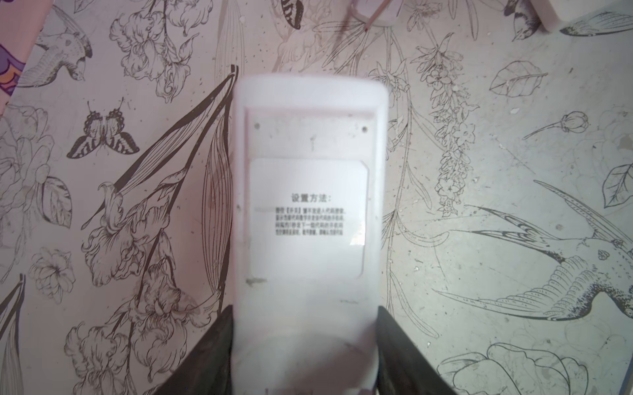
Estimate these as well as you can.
camera-to-spot at pixel (46,264) distance	0.262 m
the white remote control at (308,205) distance from lens	0.077 m
farthest of the spot at pixel (252,199) and the spot at pixel (206,174)	the spot at pixel (206,174)
the table at (513,171) depth value	0.203 m
farther item, the spot at pixel (420,225) vs the spot at pixel (280,343)	the spot at pixel (420,225)
measured depth of the spot at pixel (477,141)	0.210 m
estimated depth of the spot at pixel (415,295)	0.206 m
range the white remote control at (308,205) to the spot at pixel (420,225)	0.173 m
